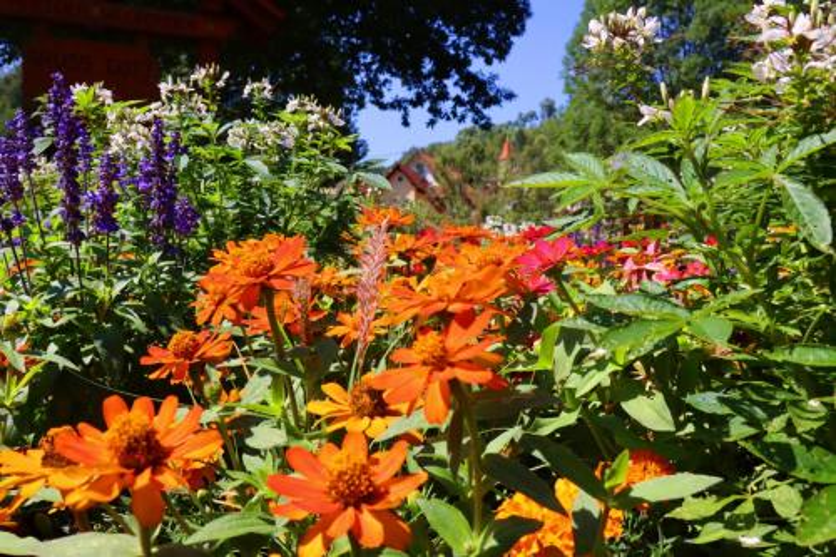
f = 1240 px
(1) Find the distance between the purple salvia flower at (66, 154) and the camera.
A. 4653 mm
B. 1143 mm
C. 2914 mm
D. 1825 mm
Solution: B.
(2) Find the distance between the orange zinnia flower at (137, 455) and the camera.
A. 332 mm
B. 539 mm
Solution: B.
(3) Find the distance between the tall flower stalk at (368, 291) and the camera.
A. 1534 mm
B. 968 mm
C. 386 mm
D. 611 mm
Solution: D.
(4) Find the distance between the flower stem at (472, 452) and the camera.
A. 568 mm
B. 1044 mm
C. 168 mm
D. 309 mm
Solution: A.
